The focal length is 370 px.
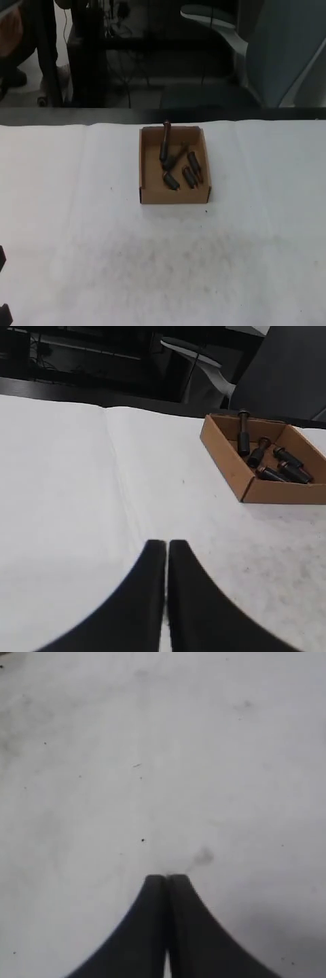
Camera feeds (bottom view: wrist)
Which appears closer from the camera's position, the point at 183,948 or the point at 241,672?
the point at 183,948

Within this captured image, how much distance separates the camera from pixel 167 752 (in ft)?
0.71

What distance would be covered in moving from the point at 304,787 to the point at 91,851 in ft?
0.38

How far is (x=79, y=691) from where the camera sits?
0.26 meters

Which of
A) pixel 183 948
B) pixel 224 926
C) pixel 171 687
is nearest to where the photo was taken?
pixel 183 948

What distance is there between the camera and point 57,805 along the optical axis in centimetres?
22.6

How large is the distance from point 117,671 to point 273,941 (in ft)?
0.66

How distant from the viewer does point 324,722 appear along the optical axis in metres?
0.19

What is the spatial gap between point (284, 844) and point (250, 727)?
71mm

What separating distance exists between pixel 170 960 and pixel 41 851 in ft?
0.42

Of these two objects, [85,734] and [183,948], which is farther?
[85,734]

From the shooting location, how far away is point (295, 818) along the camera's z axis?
17.7 centimetres

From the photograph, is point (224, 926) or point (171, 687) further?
point (171, 687)

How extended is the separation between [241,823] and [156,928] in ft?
0.36

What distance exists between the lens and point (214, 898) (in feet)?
0.57

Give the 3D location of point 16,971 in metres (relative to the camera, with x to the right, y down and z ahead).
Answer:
(-0.073, 0.078, 0.190)

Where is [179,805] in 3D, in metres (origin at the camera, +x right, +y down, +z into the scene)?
(0.009, -0.006, 0.200)

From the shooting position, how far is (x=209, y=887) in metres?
0.18

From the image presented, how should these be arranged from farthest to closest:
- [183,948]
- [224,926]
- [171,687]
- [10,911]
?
[171,687] > [10,911] > [224,926] > [183,948]

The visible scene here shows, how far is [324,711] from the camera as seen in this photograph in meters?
0.20

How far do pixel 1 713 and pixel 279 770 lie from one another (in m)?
0.21

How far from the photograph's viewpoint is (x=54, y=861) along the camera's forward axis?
0.21 metres

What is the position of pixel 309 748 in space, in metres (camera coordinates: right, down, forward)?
(0.076, -0.035, 0.190)
